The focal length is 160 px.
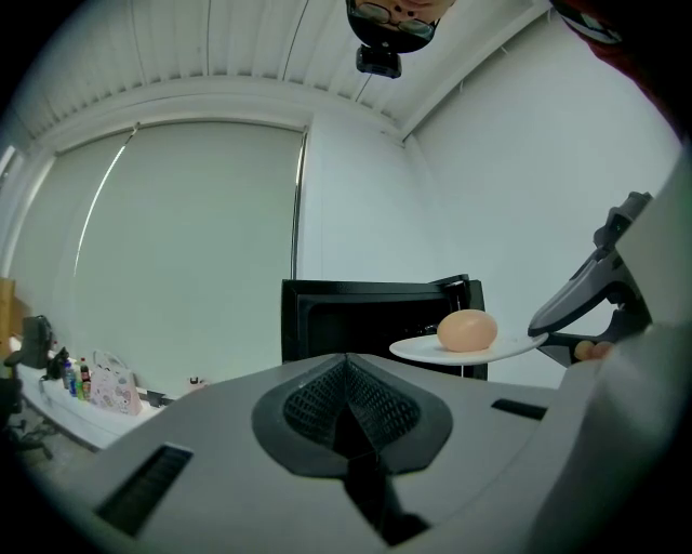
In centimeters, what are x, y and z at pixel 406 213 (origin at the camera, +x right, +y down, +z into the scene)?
(47.1, -49.0, 121.3)

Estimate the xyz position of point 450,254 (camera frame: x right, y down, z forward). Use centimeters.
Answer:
(86.8, -17.2, 123.3)

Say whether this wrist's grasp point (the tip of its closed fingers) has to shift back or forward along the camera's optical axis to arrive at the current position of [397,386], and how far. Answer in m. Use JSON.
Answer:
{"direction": "back", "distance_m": 0.043}

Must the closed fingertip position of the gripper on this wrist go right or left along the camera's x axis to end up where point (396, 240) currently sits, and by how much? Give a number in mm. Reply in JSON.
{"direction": "right", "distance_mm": 343}

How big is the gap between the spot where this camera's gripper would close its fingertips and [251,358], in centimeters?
97.8

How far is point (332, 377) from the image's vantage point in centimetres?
9.0

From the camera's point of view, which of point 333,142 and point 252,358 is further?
point 333,142

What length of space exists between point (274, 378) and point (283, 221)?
1112 millimetres

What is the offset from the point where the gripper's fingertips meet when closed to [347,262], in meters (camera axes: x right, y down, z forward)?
(-0.003, -0.129, 0.835)

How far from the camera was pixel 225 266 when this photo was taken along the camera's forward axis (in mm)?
845

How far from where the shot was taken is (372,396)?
0.079m

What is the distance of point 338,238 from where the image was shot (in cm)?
94.4

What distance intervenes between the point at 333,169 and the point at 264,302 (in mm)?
988

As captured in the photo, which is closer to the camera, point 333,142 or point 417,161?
point 333,142

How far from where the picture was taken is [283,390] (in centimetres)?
6.2

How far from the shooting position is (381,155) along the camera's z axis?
1.257 metres

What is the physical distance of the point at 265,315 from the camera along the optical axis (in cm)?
88.6

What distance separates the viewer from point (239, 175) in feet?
3.115

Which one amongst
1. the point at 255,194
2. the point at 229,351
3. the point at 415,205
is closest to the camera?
the point at 229,351

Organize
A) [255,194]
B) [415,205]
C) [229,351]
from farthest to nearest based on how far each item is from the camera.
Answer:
1. [415,205]
2. [255,194]
3. [229,351]

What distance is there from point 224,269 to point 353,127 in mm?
1604

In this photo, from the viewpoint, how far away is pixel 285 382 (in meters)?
0.067

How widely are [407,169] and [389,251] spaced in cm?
94.8

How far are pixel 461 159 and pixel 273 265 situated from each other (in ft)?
5.853

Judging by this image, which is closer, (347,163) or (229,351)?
(229,351)

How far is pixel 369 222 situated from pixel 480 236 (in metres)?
0.849

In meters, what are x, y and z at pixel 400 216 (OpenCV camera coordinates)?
(0.413, -0.449, 1.183)
